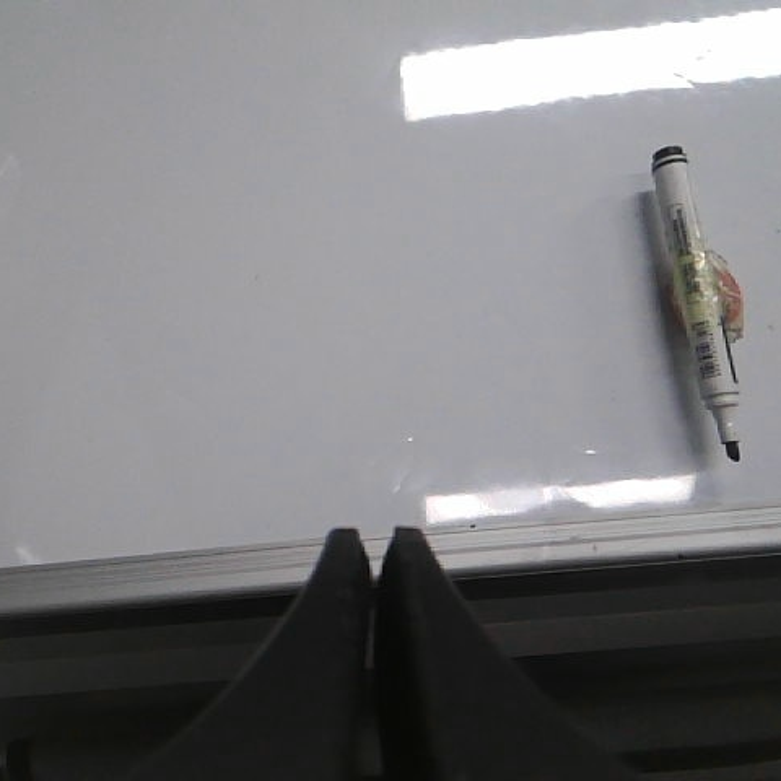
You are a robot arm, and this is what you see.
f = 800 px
The approach depth from the fingertips to the marker is about 224 millimetres.
In the left-right direction, the whiteboard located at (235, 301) is displaced from the claw by 60 millimetres left.
Measured along the approach axis, the fingertips are short of the whiteboard by 255 millimetres.
